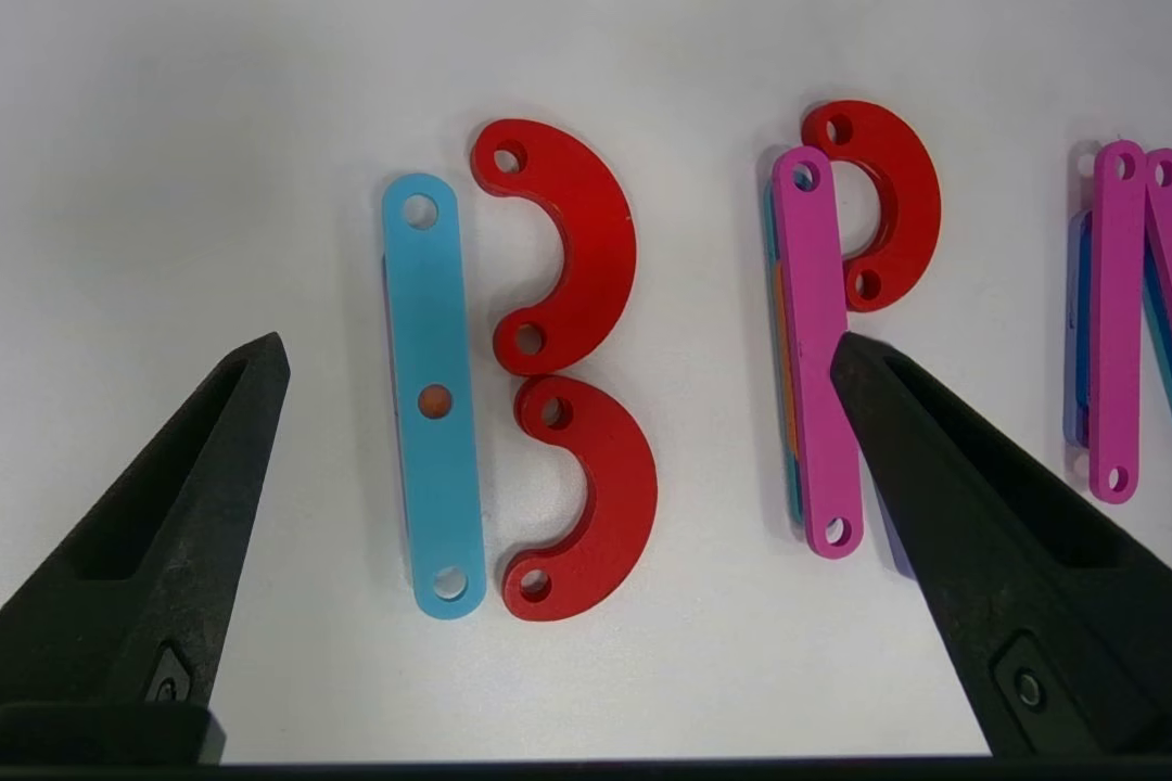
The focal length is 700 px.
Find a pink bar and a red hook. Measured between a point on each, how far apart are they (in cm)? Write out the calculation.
Pink bar: pixel (804, 207), depth ≈ 21.6 cm
Red hook: pixel (558, 177), depth ≈ 19.9 cm
Gap in the image plane ≈ 7.8 cm
Depth gap = 21.6 - 19.9 = 1.7 cm
Distance = sqrt(gap in the image plane^2 + depth gap^2) = sqrt(7.8^2 + 1.7^2) = 8.0 cm
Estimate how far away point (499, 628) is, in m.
0.207
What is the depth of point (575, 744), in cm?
21.4
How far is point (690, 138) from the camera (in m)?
0.217
